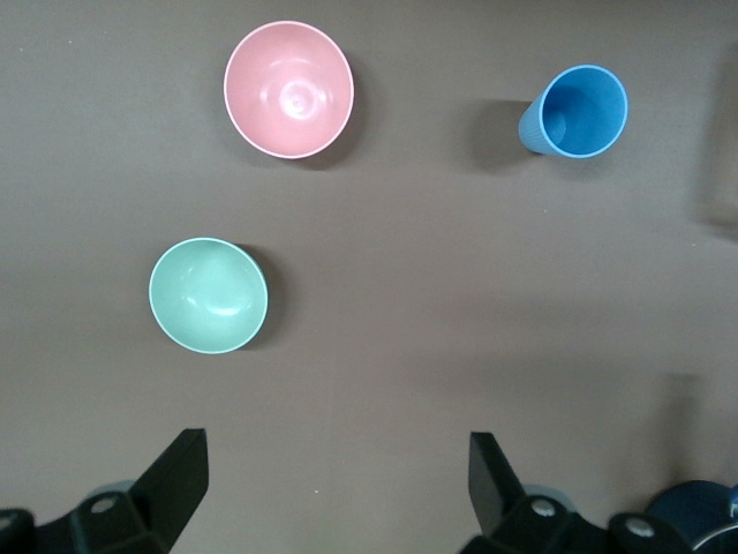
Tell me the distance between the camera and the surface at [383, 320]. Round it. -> 0.56 metres
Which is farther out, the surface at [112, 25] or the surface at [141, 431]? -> the surface at [141, 431]
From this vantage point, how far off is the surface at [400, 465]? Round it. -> 0.60 metres
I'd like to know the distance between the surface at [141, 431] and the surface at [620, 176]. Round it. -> 0.69 metres
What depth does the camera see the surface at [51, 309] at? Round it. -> 0.56 metres
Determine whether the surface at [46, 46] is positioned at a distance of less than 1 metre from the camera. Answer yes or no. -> yes
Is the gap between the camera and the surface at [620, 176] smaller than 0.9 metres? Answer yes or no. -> yes
